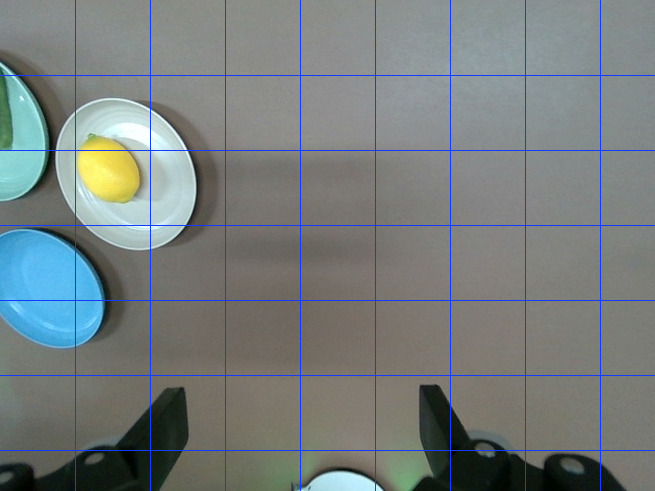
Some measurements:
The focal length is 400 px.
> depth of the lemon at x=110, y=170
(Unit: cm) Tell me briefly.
The depth is 48.2 cm.
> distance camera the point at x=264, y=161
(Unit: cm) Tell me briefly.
About 50.2 cm from the camera.
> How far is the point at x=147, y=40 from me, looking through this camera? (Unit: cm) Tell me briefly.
Close to 47.8 cm.
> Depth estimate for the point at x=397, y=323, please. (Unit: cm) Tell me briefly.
It's roughly 54.4 cm from the lens.
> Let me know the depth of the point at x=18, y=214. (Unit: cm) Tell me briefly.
About 59.5 cm from the camera.
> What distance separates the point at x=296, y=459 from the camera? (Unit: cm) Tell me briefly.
Around 65.7 cm.
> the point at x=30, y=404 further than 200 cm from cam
No
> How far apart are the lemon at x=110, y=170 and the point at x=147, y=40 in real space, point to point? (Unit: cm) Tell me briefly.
Looks like 16.5 cm.
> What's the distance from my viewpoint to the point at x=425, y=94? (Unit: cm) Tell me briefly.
Somewhere near 44.6 cm.
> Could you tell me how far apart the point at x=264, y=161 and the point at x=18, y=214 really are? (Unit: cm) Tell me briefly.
It comes to 40.4 cm.
